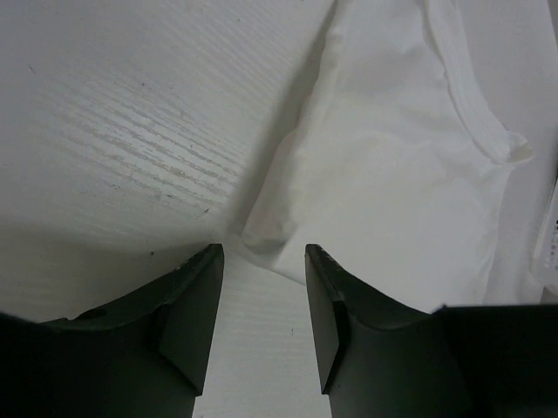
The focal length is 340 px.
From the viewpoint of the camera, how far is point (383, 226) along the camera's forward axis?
9.46 inches

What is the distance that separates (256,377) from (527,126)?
0.454 metres

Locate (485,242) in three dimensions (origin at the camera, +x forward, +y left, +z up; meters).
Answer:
(0.388, -0.245, -0.033)

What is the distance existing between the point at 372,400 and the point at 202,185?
0.106 m

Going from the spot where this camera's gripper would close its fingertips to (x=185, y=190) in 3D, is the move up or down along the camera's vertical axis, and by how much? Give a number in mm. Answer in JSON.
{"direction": "up", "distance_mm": 26}

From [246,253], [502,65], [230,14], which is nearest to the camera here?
[230,14]

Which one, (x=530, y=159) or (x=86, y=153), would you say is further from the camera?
(x=530, y=159)

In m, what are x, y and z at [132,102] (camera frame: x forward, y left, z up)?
(0.121, 0.050, 0.040)

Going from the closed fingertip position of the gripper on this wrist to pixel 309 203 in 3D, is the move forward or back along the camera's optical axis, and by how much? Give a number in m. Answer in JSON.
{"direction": "forward", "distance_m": 0.038}

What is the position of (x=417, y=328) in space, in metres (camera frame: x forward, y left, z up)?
(0.042, -0.018, -0.014)

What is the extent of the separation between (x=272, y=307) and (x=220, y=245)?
0.054 metres

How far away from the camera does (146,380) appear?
0.222 ft

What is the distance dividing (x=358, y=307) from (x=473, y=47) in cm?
31.0

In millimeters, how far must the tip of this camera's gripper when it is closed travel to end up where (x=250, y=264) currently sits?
21

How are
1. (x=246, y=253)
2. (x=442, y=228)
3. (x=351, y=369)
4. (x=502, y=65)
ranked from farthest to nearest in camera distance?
(x=502, y=65) → (x=442, y=228) → (x=246, y=253) → (x=351, y=369)

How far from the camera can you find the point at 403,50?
22.3 centimetres

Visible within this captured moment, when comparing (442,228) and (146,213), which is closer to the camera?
(146,213)

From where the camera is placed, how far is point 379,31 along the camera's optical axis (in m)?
0.204

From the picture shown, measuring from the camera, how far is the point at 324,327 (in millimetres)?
100

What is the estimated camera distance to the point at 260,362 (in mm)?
183

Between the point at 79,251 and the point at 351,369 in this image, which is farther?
the point at 79,251

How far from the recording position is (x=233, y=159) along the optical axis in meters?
0.152

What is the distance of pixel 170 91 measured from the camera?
129mm

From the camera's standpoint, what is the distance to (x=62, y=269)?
115 mm

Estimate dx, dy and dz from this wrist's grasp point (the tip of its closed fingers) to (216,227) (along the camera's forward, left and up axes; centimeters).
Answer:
(0.3, 2.0, 1.0)

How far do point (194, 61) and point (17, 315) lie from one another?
10.9 centimetres
